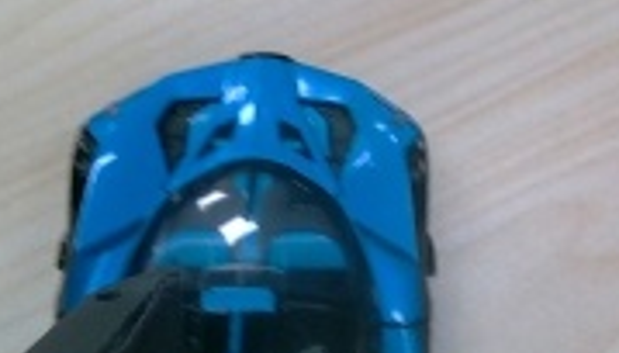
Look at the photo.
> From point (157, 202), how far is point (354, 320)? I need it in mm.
~43 mm
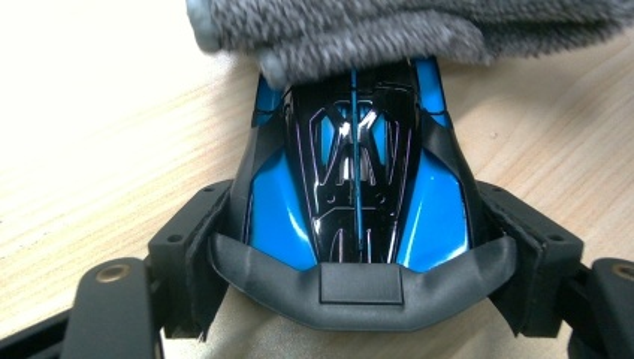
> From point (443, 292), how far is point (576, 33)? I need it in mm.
~97 mm
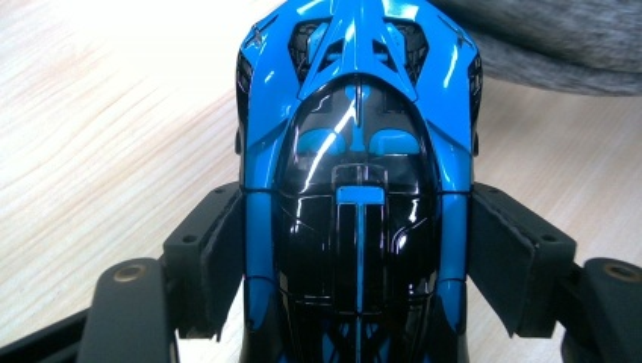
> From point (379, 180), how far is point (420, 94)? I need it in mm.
~25 mm
